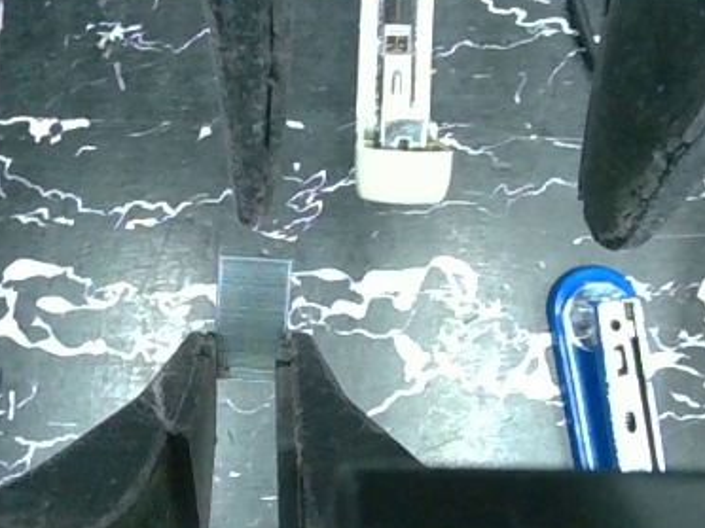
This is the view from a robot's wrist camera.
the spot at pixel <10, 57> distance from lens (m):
0.356
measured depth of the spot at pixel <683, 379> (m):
0.350
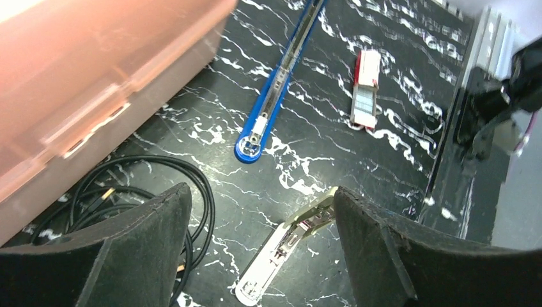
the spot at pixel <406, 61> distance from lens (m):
0.508
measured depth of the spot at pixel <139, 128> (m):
0.348
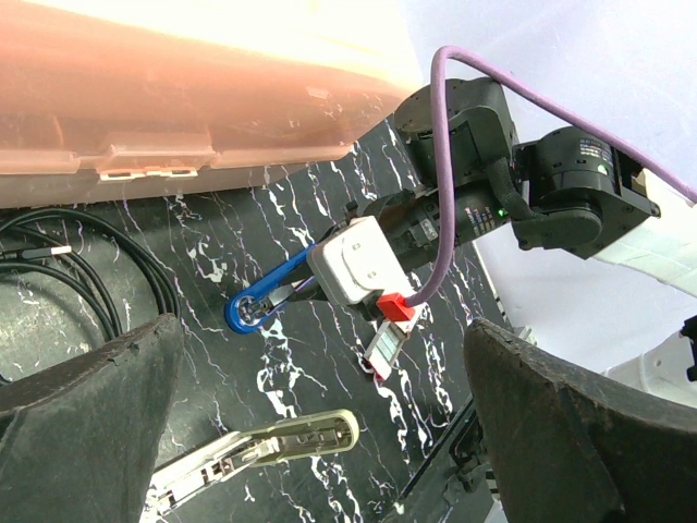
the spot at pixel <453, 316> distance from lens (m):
0.738
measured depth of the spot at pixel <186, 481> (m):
0.340
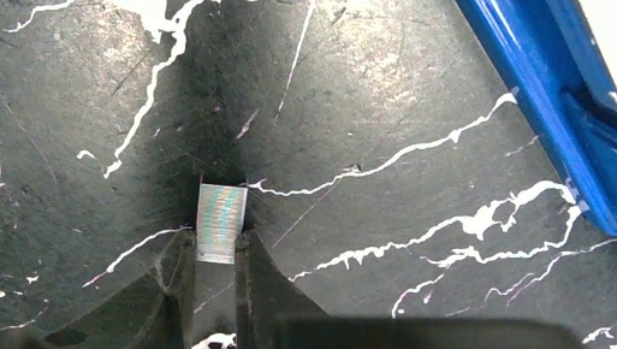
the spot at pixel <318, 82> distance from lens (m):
0.133
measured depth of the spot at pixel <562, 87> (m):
0.129
